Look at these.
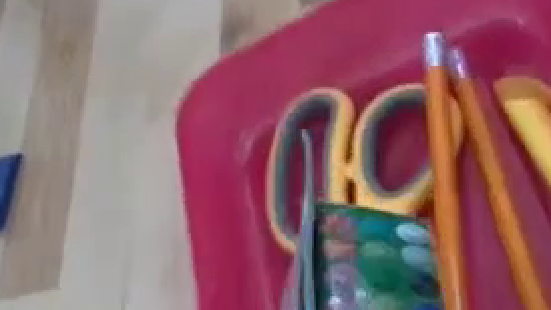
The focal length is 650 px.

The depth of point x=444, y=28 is 25.8 centimeters.
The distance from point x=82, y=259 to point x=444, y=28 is 19.1 centimeters.
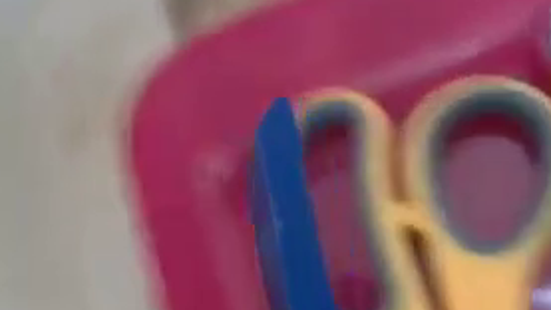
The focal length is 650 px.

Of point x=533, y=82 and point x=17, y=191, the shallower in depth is point x=533, y=82.
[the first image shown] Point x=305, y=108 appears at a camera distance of 27.2 centimeters.
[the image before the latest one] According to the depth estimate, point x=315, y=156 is 26.4 centimeters from the camera.
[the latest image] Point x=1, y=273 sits 19.5 centimeters from the camera.
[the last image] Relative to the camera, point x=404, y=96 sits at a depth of 18.3 centimeters.
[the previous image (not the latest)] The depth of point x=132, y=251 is 29.3 centimeters.
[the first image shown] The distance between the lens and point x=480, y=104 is 24.3 centimeters.
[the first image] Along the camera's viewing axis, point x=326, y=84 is 27.3 centimeters out.
